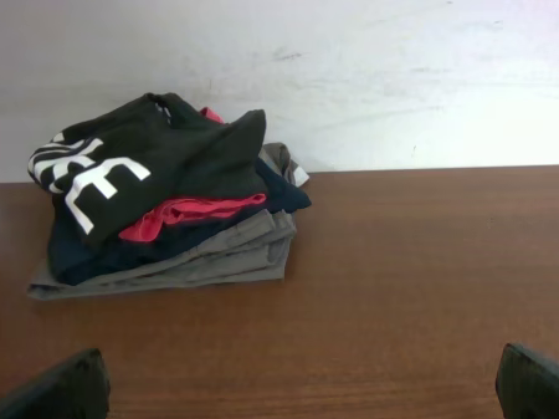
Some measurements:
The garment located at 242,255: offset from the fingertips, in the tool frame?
In the tool frame, the offset from the fingertips to the garment located at 242,255 is 6.3 centimeters to the left, 13.1 centimeters down and 27.6 centimeters forward.
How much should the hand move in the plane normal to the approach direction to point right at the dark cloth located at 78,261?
Move 21.2 centimeters to the left and 12.3 centimeters down.
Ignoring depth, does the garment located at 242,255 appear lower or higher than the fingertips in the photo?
In the photo, the garment located at 242,255 appears higher than the fingertips.
